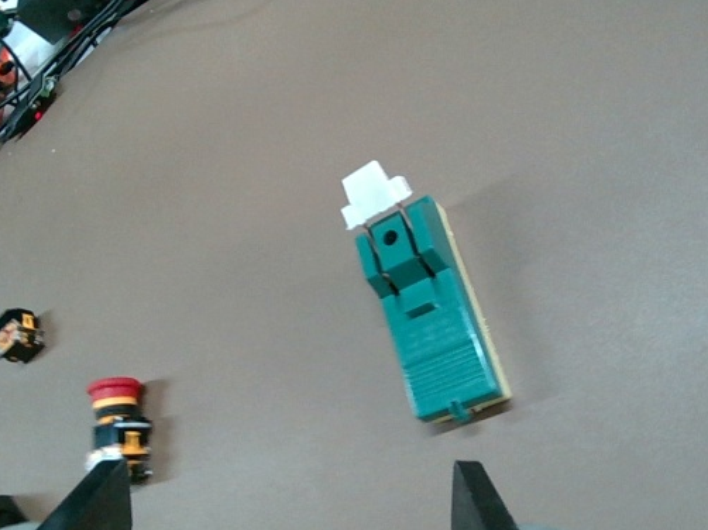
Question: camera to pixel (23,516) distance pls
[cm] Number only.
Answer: 44.0

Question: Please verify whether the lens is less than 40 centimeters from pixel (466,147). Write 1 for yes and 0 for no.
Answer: 1

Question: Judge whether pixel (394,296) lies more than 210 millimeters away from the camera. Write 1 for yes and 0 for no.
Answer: 1

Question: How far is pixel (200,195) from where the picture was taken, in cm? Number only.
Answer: 46.1

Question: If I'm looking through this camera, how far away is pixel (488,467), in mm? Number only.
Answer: 271

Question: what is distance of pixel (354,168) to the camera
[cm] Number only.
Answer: 38.3

